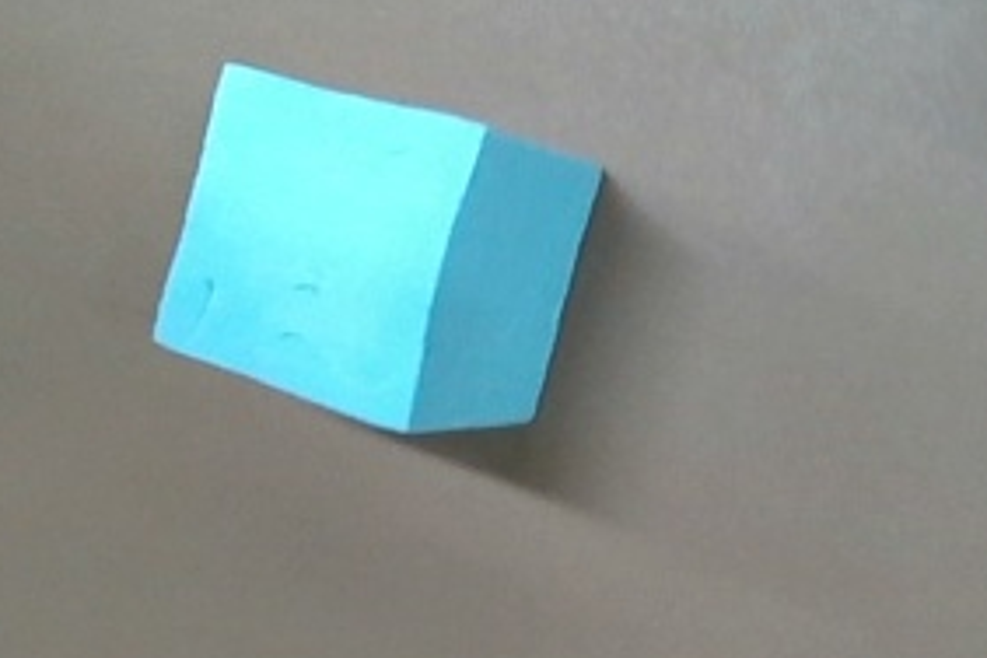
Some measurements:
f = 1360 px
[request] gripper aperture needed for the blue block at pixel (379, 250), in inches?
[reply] around 2.4 in
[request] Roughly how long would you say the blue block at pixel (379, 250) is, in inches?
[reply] around 3.4 in
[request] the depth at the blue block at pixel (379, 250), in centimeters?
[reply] around 25.6 cm
